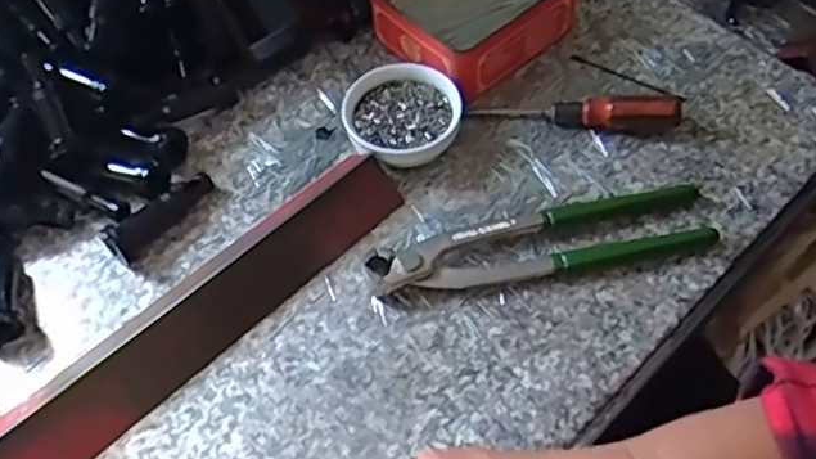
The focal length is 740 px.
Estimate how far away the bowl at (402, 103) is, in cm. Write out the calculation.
Endpoints: (340, 114), (463, 114)
Actual span: about 7.8 cm
Span in pixels = 463 - 340 = 123 px
Distance from the camera = focal length * actual span / span in pixels = 740 * 7.8 / 123 = 46.9 cm
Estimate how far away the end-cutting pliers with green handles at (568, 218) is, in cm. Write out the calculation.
Endpoints: (376, 277), (700, 196)
Actual span: about 19.0 cm
Span in pixels = sqrt((700 - 376)^2 + (277 - 196)^2) = 334 px
Distance from the camera = focal length * actual span / span in pixels = 740 * 19.0 / 334 = 42.1 cm
